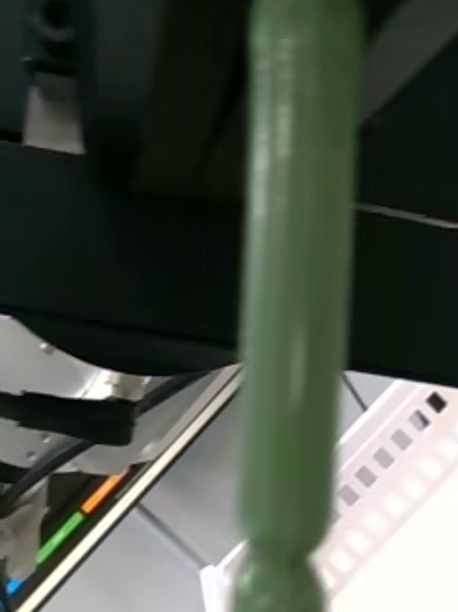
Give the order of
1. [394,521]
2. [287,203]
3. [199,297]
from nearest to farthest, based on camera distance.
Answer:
[287,203]
[199,297]
[394,521]

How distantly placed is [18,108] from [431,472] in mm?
711

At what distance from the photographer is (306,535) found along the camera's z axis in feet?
0.149

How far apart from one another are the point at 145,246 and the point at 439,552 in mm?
627

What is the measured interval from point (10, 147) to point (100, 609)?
94.46 inches

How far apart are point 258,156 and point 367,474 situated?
0.720 m

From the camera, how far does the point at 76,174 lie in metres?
0.086

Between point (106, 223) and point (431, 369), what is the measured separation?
1.66 inches

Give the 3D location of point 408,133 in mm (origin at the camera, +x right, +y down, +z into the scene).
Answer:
(22, -21, 96)

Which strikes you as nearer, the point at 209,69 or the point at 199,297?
the point at 209,69

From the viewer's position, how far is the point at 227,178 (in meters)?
0.082

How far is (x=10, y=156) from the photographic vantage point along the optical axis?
0.085m

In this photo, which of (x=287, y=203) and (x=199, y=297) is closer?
(x=287, y=203)

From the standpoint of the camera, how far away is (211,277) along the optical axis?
3.45 inches

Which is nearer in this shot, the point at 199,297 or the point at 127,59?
the point at 127,59

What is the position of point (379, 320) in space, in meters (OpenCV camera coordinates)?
(0.018, 0.002, 0.092)

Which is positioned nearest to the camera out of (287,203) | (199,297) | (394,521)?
(287,203)

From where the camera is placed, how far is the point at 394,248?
0.092 meters

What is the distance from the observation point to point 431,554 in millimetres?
648

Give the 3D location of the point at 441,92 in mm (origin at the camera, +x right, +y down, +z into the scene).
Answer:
(26, -26, 97)

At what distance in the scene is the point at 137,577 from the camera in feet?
7.440

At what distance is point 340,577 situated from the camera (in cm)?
72.5
